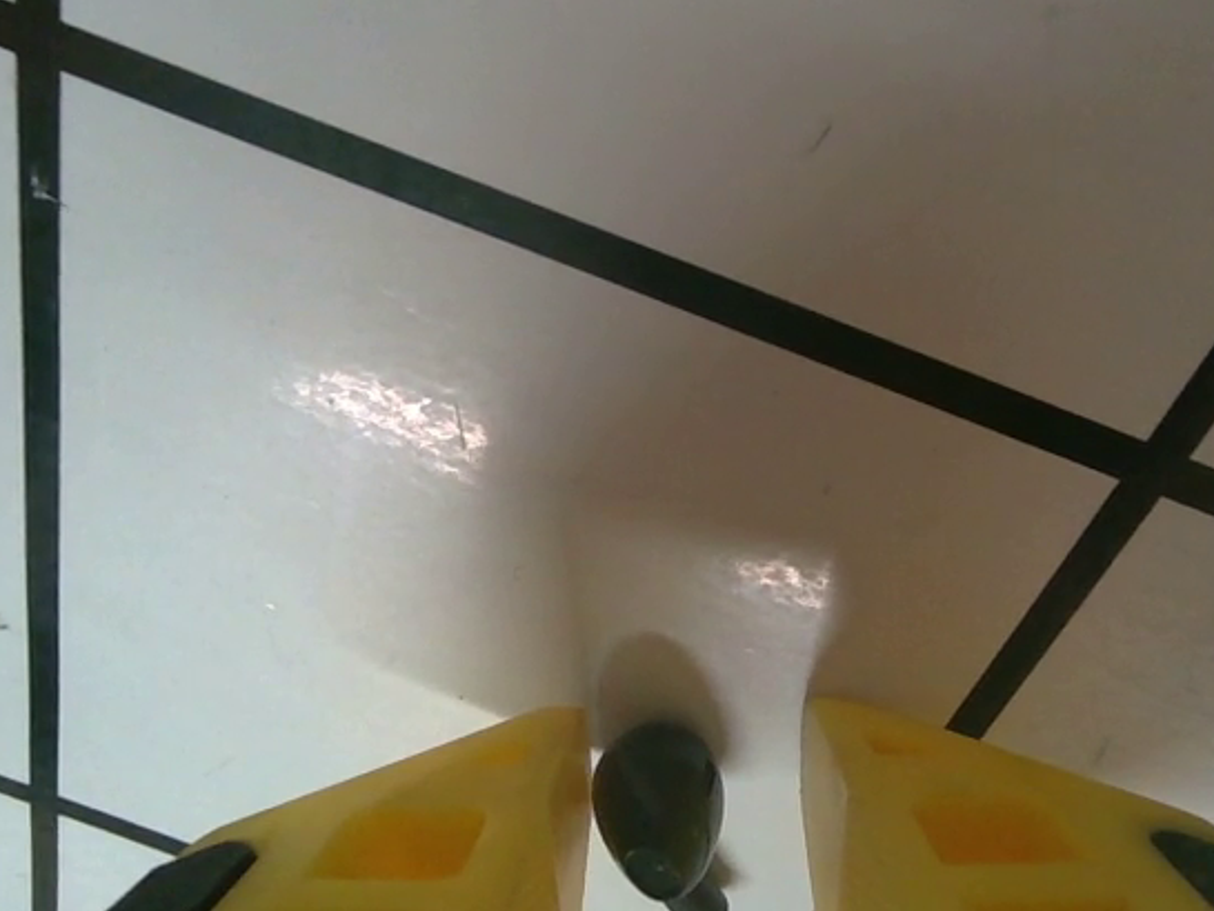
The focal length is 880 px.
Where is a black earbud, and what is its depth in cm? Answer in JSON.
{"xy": [659, 807], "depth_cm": 8.5}
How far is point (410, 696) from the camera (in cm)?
9.9
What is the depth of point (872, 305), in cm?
7.1
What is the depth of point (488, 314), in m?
0.077
